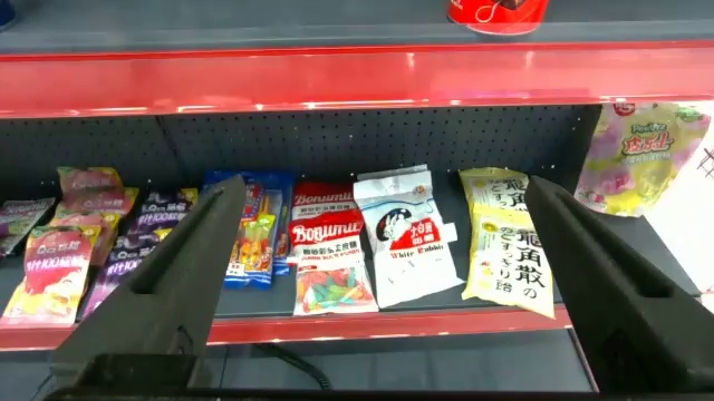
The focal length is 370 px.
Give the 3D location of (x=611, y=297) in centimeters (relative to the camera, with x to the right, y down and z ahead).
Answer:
(5.7, 2.1, 8.2)

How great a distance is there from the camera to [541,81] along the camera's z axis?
0.25 meters

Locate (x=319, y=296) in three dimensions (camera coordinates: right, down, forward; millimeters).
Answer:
(-58, 143, 561)

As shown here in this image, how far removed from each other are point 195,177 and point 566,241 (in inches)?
28.77

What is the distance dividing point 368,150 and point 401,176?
0.284ft

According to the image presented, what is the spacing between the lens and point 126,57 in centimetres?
23.6

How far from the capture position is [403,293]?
1.853 ft

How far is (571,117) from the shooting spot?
0.66 meters

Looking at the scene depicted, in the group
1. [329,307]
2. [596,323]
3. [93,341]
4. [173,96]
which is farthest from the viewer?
[329,307]

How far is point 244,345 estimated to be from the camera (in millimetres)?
909

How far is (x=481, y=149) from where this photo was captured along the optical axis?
0.71m

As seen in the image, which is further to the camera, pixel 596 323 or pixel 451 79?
pixel 451 79

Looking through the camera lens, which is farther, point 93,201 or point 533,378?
point 533,378

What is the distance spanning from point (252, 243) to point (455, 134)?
40.8 centimetres

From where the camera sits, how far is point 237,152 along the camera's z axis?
683mm

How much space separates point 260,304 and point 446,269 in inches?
11.60

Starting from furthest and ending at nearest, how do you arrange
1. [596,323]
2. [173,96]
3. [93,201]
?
[93,201]
[173,96]
[596,323]

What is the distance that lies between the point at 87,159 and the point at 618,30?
81.4 centimetres

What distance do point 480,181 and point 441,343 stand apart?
444 mm

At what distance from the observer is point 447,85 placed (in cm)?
25.1

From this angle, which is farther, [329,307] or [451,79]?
[329,307]

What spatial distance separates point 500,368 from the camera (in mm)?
879

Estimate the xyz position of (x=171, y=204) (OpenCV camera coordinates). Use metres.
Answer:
(-0.346, 0.003, 0.679)
